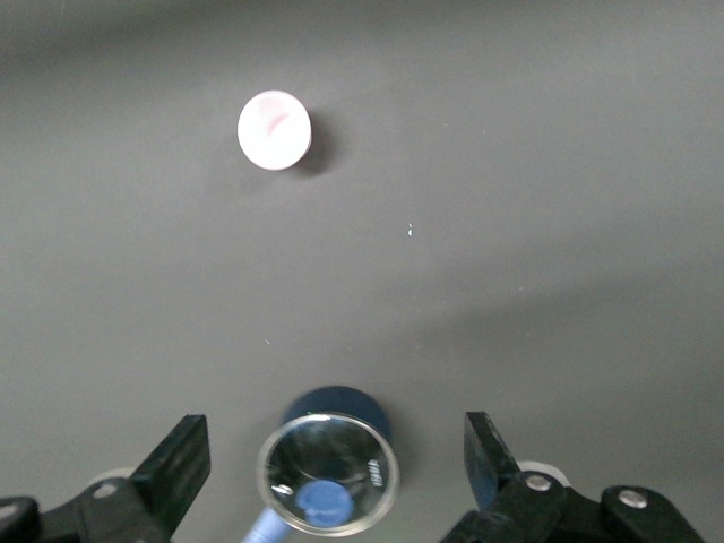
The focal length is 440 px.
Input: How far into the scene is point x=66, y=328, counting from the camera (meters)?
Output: 0.592 m
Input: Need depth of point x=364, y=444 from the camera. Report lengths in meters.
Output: 0.533 m
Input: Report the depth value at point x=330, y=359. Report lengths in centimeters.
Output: 59.6 cm
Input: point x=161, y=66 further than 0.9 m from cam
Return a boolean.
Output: False
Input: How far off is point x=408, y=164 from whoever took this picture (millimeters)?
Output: 539 mm
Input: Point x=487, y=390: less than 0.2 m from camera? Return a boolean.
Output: False
